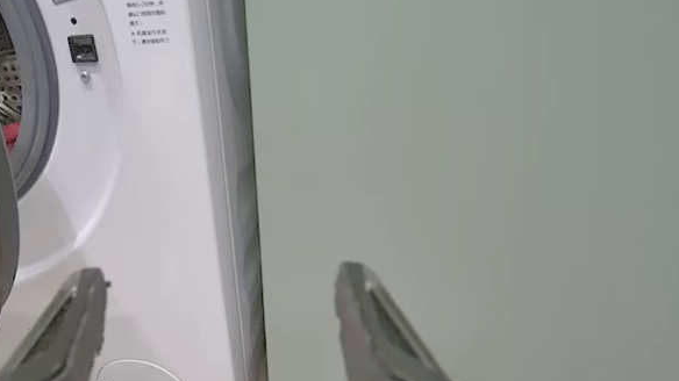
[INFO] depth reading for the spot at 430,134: 46 cm.
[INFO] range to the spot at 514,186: 49 cm.
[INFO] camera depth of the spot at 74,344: 8 cm.
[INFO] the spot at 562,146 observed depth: 47 cm.
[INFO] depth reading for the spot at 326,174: 48 cm.
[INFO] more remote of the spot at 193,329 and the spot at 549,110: The spot at 193,329.
